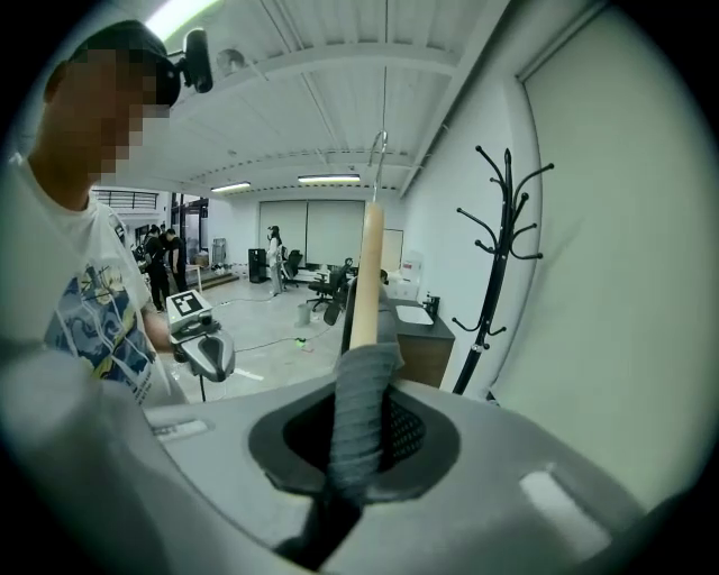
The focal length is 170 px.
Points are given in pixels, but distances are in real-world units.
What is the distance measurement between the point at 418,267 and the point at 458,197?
116.8cm

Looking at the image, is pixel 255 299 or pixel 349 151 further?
pixel 255 299

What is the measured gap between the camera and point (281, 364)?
5.573 feet

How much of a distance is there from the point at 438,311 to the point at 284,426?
1.695 m

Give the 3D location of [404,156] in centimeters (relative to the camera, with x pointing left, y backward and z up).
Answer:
(-74.5, -241.5, 218.5)

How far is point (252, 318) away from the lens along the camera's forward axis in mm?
2639

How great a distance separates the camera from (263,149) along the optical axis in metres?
2.231

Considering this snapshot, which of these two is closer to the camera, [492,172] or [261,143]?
[492,172]

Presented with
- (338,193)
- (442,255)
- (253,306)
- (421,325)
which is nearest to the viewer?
(421,325)

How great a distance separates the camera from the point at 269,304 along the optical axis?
10.789ft

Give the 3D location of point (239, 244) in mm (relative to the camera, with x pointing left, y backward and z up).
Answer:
(4112, -4974, 1413)

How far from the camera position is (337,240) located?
483.5 cm

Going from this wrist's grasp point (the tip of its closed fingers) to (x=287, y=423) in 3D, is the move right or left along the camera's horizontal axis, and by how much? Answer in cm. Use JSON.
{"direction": "left", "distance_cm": 2.4}

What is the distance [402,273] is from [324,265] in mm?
3137

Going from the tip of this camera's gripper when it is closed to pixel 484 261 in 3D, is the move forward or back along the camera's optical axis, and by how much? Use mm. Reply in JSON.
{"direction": "forward", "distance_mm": 816}

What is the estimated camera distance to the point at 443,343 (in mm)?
1125

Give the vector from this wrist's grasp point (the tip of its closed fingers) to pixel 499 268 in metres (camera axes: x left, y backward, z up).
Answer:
(-0.497, -0.395, 0.113)

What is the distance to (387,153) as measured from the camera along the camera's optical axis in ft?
7.948

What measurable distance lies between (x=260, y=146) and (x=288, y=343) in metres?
3.178

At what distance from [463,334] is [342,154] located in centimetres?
315.3

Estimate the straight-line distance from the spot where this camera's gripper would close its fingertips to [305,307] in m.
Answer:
2.723

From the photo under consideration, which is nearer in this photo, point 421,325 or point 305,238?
point 421,325

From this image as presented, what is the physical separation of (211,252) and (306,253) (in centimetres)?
391.1

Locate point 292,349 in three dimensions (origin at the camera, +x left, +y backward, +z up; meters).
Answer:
(0.862, -1.987, -0.812)

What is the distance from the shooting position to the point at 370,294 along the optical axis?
0.323 ft

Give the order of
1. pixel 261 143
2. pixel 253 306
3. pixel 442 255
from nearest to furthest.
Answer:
pixel 442 255, pixel 261 143, pixel 253 306

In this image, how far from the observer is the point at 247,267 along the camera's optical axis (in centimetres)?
515.4
